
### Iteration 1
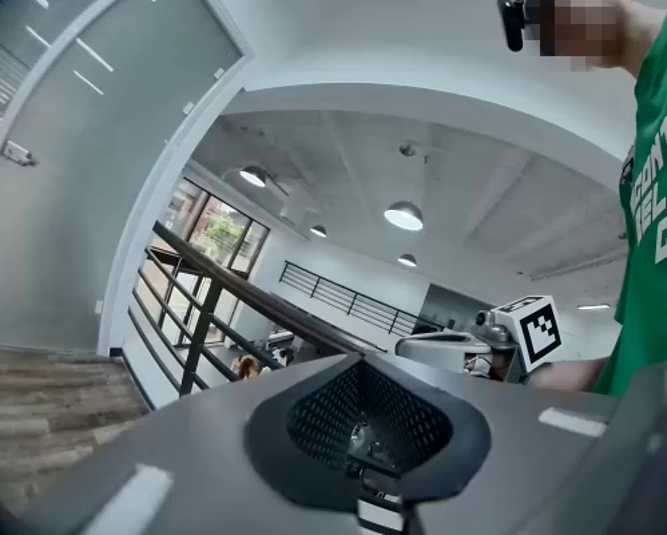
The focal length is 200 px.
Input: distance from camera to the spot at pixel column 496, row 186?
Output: 8.5 ft
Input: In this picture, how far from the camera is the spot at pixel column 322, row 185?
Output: 16.7 ft

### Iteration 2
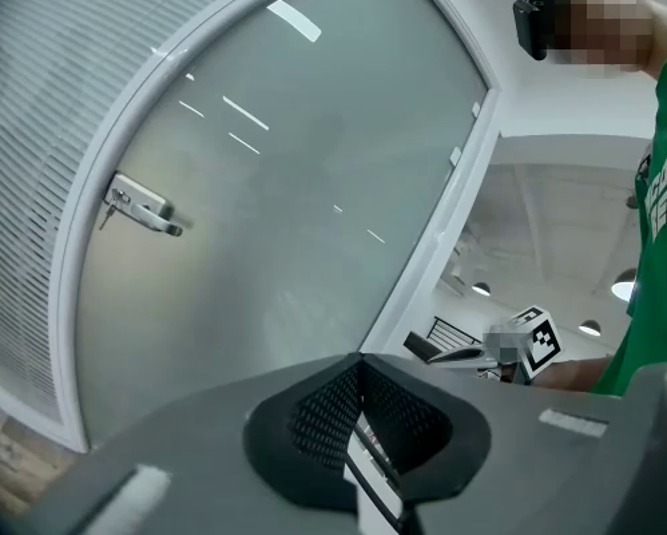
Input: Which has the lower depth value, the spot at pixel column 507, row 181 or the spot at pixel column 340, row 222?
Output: the spot at pixel column 340, row 222
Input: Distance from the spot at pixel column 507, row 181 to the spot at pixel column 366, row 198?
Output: 9.9 ft
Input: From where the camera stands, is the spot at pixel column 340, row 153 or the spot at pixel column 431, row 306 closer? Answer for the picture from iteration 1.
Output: the spot at pixel column 340, row 153

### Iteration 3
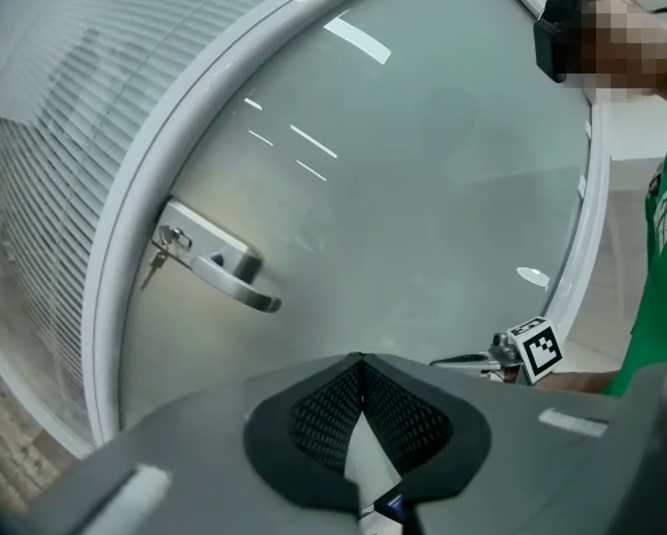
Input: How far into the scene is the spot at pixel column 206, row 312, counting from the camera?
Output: 1.0 ft
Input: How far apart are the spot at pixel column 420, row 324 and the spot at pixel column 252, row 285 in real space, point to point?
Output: 1.0 ft
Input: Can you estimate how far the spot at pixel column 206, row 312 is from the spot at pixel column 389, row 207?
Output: 1.1 ft
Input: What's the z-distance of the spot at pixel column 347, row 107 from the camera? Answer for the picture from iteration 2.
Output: 1.5 ft
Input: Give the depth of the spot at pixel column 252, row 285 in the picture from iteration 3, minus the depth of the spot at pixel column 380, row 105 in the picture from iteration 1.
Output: -2.1 ft

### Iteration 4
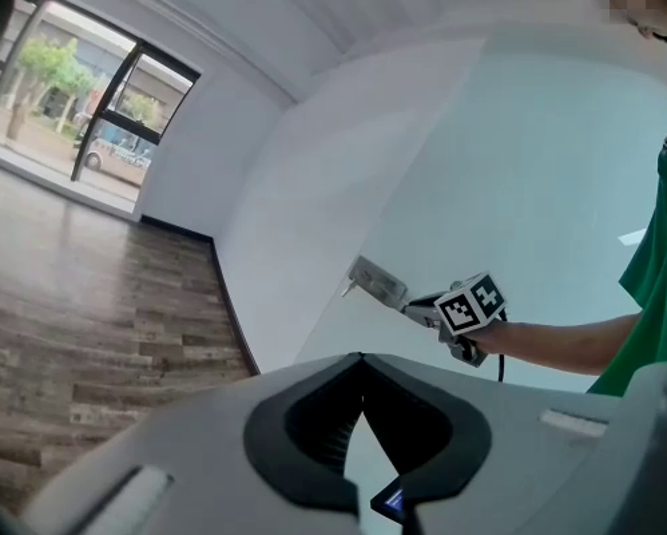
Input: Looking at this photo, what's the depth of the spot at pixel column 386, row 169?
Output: 2.8 ft
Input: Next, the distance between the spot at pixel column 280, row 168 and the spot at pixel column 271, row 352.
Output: 4.7 ft

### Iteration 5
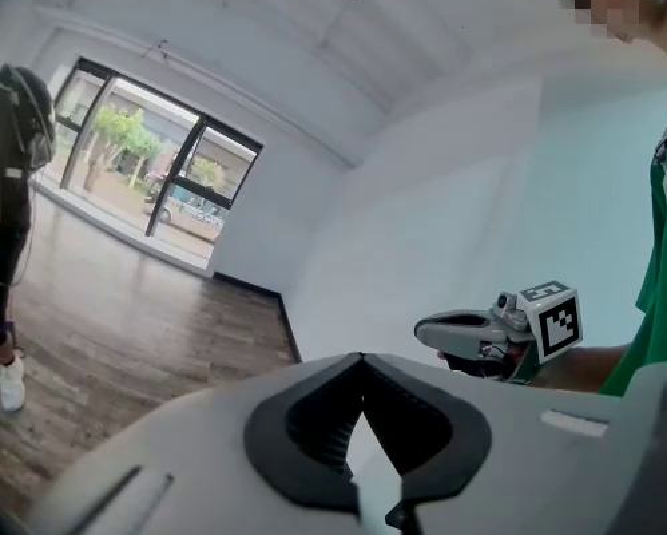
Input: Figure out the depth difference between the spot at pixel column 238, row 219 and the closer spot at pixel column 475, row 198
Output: 4.8 ft
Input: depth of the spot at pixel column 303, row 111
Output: 6.5 ft
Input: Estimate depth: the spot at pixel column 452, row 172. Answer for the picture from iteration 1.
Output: 9.3 ft
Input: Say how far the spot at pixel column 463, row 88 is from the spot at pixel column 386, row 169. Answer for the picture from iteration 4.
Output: 2.0 ft
